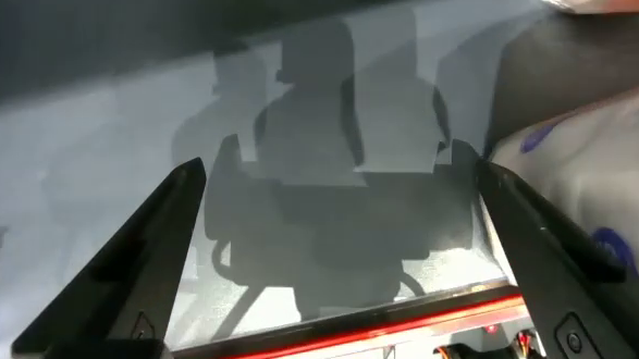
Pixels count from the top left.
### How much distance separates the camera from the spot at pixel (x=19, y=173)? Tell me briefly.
17.4 centimeters.

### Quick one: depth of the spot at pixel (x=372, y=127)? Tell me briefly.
The depth is 16.9 centimeters.

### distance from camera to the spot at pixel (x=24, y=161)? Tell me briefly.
I'd estimate 17.4 centimeters.

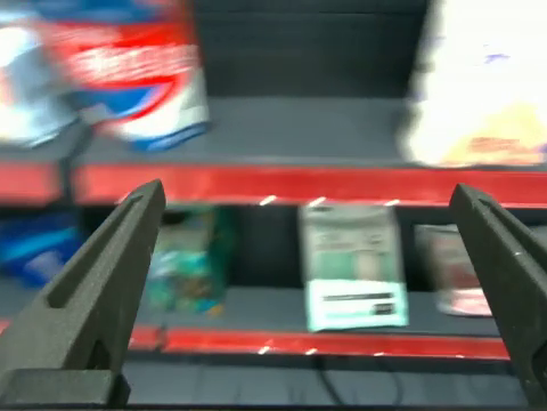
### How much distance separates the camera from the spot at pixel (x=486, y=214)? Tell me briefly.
11.1 centimeters.

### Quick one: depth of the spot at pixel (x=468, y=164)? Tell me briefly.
The depth is 39.4 centimeters.

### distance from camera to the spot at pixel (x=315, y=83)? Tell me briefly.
I'd estimate 52.6 centimeters.

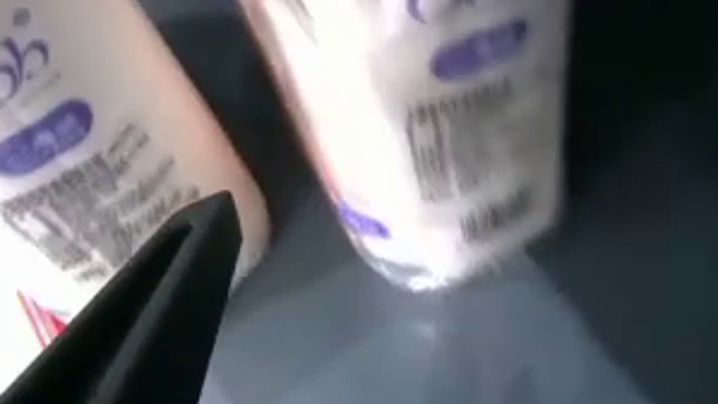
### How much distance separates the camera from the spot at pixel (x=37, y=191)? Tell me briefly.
19.9 centimeters.

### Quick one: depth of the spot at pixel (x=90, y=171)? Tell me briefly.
The depth is 20.4 centimeters.

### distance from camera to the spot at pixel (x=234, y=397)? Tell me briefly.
I'd estimate 26.0 centimeters.

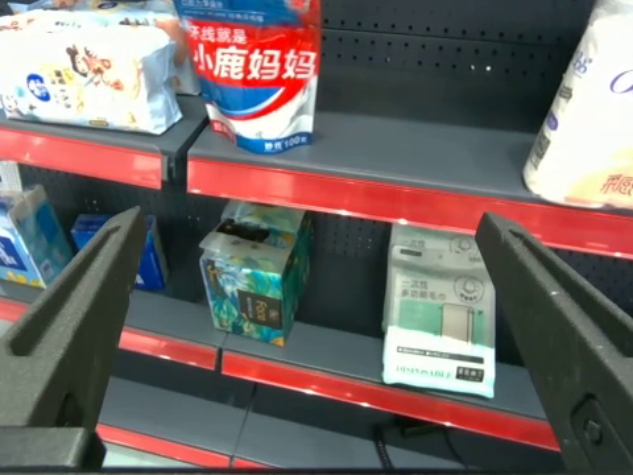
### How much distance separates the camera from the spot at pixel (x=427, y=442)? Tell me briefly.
101.0 centimeters.

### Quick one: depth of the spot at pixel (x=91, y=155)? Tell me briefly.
The depth is 48.4 centimeters.

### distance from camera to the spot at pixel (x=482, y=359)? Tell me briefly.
I'd estimate 70.5 centimeters.

